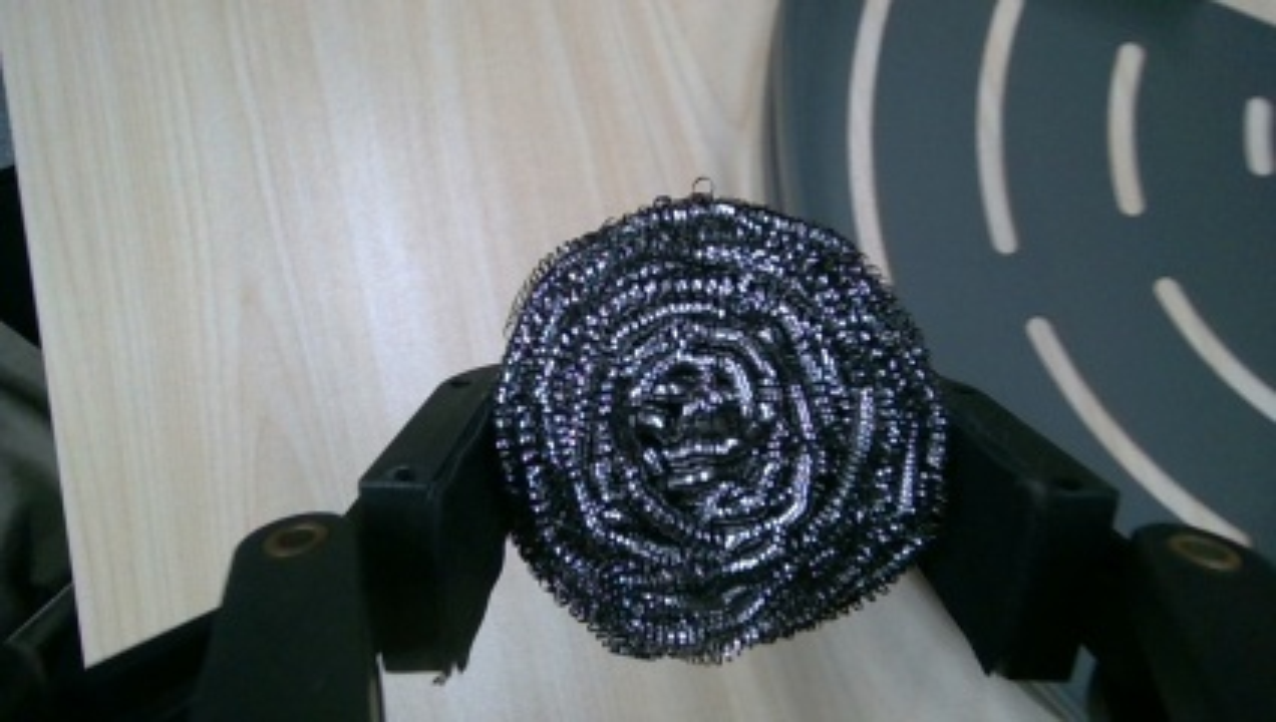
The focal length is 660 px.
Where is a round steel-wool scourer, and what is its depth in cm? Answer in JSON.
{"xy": [720, 413], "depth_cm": 6.4}
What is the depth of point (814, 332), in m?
0.06
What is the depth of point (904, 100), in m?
0.21
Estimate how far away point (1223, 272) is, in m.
0.20
